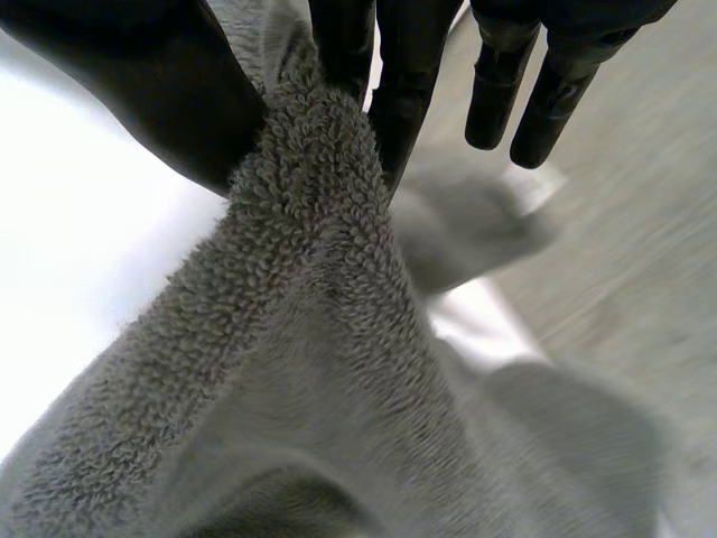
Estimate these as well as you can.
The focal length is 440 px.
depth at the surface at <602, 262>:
0.59 metres
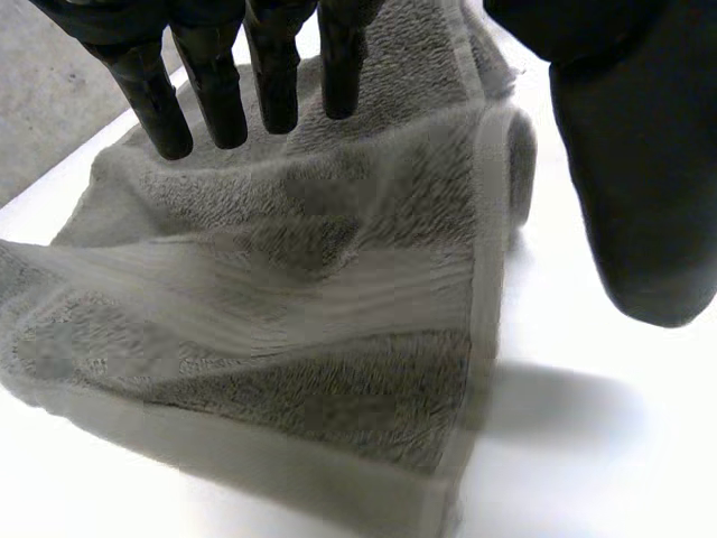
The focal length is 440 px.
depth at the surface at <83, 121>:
0.67 metres
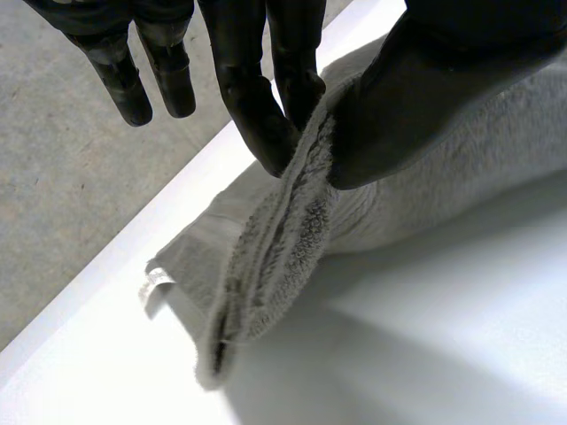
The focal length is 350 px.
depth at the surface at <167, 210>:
0.56 metres
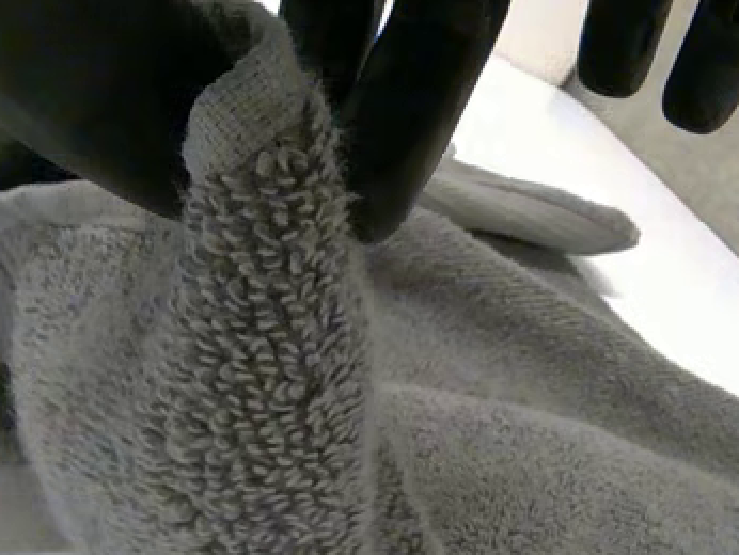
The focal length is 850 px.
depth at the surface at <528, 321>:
0.33 metres
